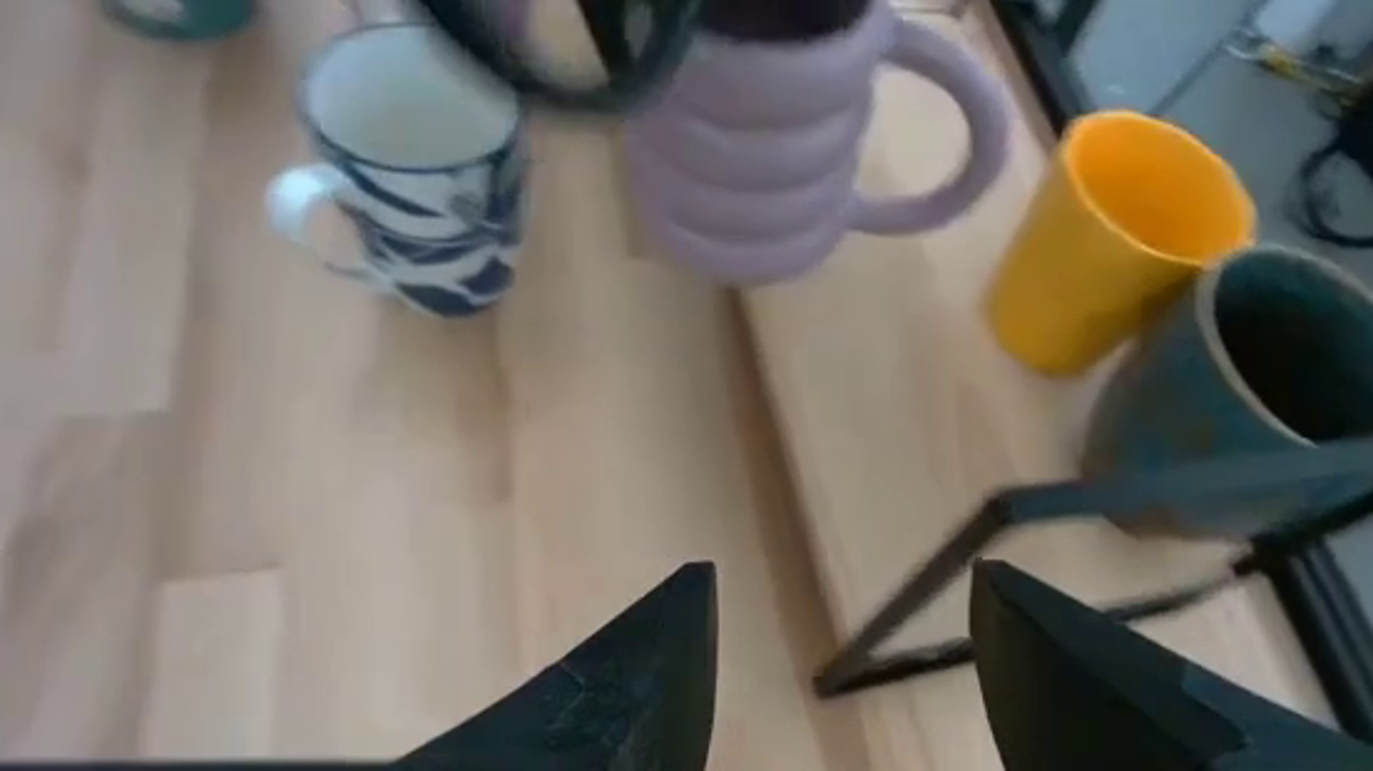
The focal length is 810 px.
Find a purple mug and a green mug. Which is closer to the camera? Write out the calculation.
Purple mug: at (742, 147), depth: about 25.4 cm
Green mug: at (1277, 364), depth: about 34.3 cm
Depths: 25.4 < 34.3
Answer: purple mug
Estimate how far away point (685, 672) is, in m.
0.080
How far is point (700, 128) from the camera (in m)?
0.251
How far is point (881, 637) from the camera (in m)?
0.286
